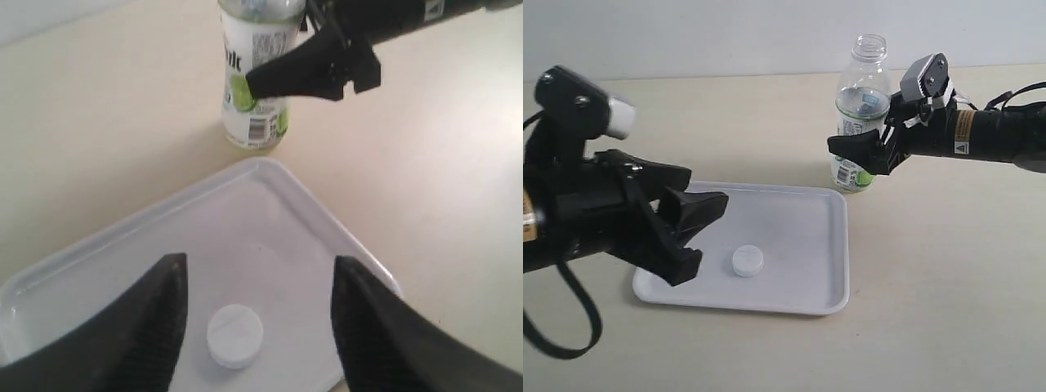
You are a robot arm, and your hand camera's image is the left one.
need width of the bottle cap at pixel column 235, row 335 It measures about 0.037 meters.
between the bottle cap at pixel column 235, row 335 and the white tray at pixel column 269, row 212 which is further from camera The white tray, it's more distant.
